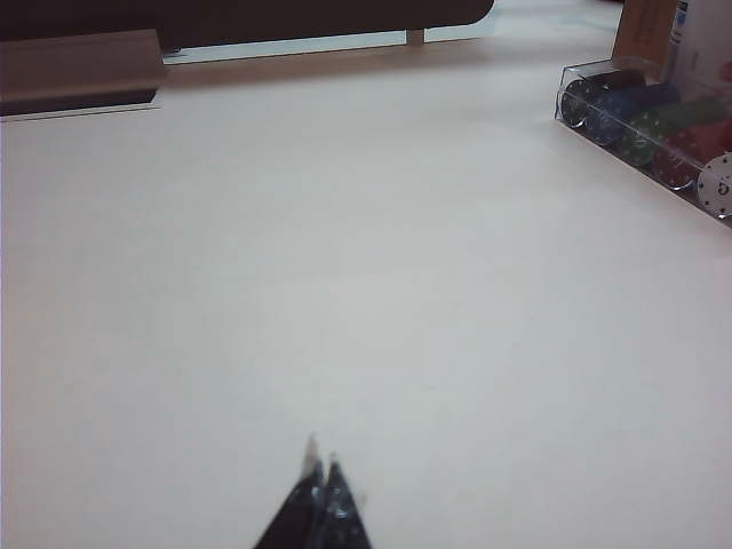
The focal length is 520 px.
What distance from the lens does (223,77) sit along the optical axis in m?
0.64

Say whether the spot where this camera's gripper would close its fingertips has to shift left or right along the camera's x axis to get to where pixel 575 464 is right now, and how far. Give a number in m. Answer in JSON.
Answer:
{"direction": "right", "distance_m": 0.093}

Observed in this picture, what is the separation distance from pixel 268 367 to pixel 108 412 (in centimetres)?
7.7

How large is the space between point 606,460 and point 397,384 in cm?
9.6

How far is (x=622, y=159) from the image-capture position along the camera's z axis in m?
0.42

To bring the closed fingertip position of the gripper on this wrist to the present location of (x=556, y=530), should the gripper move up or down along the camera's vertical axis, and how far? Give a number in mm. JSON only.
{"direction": "down", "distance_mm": 60}

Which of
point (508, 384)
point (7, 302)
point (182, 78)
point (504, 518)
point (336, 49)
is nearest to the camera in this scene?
point (504, 518)

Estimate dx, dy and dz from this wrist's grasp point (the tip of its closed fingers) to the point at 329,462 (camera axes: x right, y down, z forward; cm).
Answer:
(-0.9, 4.4, 12.7)

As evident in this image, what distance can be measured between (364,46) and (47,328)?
563 mm

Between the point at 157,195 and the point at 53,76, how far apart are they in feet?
1.14

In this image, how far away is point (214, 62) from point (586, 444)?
0.66 metres

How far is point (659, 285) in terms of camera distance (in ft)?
0.99

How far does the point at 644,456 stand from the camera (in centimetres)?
21.9

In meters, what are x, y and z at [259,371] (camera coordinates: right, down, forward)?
(-0.058, 0.050, 0.265)

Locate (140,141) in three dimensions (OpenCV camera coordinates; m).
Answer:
(-0.222, -0.125, 0.498)

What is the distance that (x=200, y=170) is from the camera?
17.49 inches

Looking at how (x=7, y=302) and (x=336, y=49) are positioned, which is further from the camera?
(x=336, y=49)

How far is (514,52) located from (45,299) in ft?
1.93

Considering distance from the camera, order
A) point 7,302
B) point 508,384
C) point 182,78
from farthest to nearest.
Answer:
1. point 182,78
2. point 7,302
3. point 508,384

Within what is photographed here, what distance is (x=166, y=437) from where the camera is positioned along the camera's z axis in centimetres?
23.7

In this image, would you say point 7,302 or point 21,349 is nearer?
point 21,349

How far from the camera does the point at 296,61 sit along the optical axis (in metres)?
0.68

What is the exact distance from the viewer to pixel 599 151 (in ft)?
1.44

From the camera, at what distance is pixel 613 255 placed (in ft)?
1.07

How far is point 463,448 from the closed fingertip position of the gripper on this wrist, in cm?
14.4

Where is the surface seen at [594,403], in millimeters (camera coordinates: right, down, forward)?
(102, 60, 241)

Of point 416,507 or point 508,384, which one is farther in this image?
point 508,384
